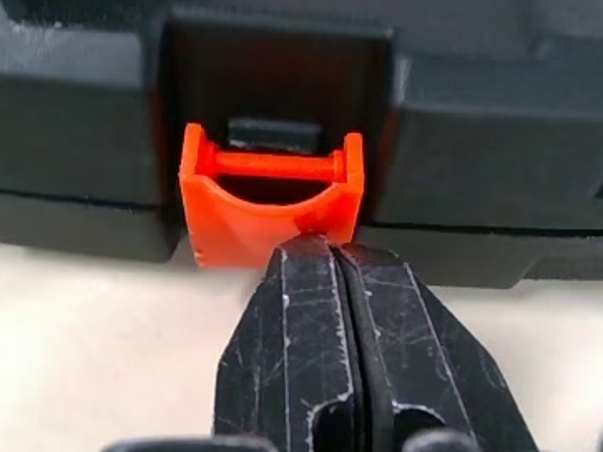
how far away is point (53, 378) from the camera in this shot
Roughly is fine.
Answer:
129 mm.
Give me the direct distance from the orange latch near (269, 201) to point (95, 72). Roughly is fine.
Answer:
31 mm.
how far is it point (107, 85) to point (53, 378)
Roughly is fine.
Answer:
67 mm.
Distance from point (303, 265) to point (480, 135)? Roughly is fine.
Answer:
33 mm.
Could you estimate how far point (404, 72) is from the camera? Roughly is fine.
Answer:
92 mm.
